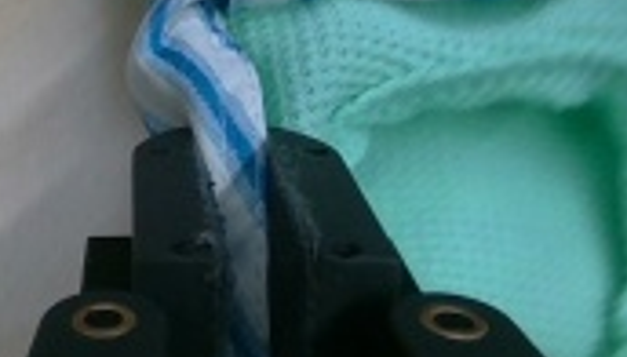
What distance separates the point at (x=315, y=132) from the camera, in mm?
approx. 121 mm
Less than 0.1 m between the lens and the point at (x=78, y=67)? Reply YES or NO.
NO
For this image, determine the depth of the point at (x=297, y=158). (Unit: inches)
approx. 3.8 in
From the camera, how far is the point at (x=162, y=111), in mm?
approx. 116 mm
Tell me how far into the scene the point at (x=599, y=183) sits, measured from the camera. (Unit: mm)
approx. 142 mm
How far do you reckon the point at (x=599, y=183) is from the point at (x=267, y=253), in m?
approx. 0.070 m
